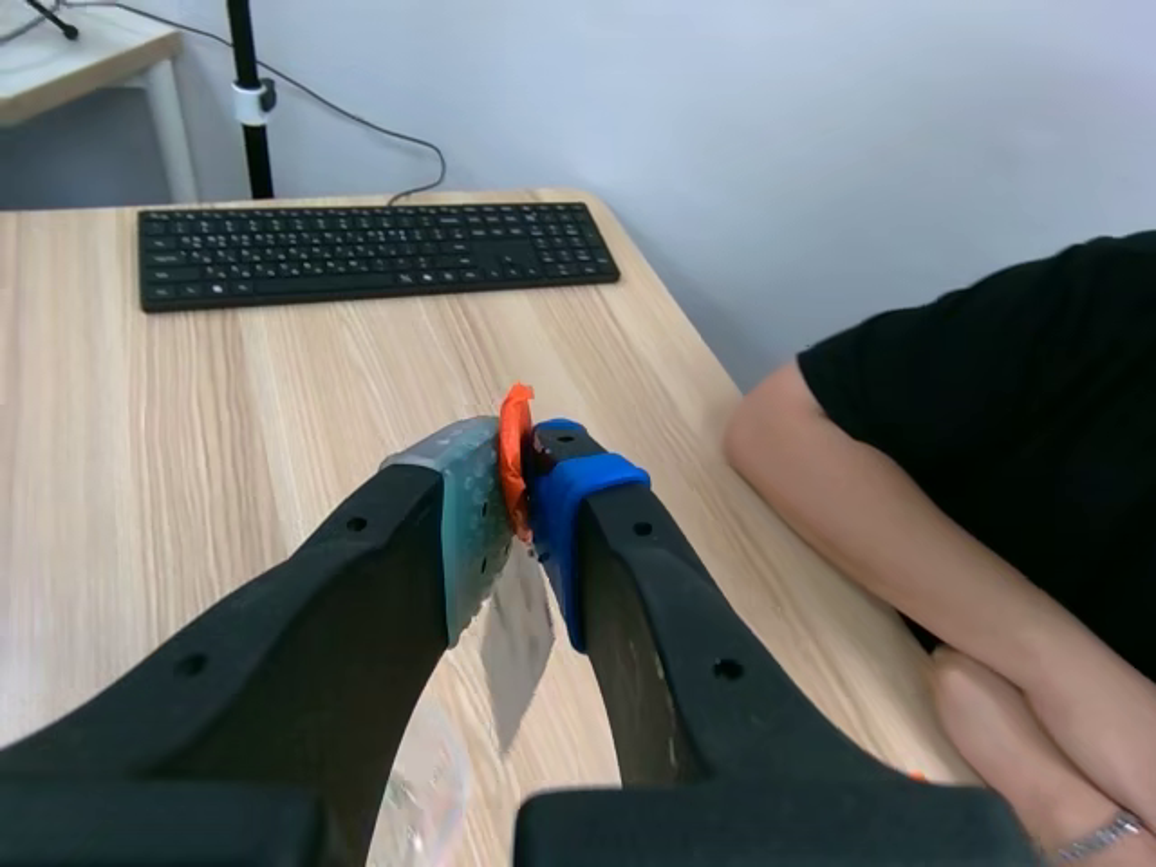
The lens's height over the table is 0.422 m.
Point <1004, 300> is 0.193 m above the table.
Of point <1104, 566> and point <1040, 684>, point <1104, 566> is higher.
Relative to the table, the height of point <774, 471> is 0.041 m.
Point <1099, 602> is 0.102 m above the table.
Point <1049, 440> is 0.152 m above the table.
